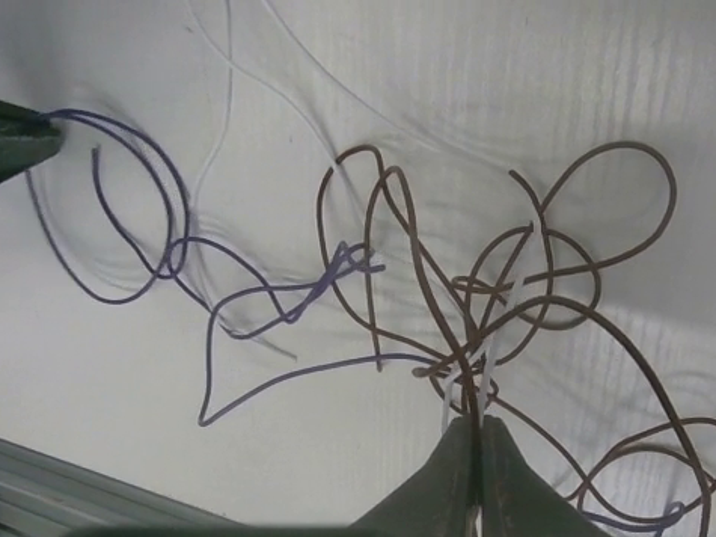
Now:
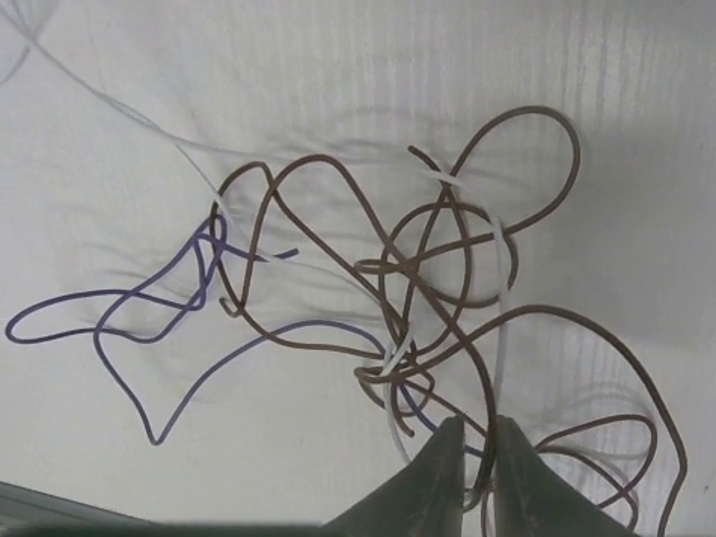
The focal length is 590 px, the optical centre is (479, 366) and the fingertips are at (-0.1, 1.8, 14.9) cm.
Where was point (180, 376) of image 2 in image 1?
[259, 371]
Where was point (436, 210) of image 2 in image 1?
[527, 233]
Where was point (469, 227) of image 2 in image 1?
[556, 257]
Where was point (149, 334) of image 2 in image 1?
[245, 331]
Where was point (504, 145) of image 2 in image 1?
[599, 178]
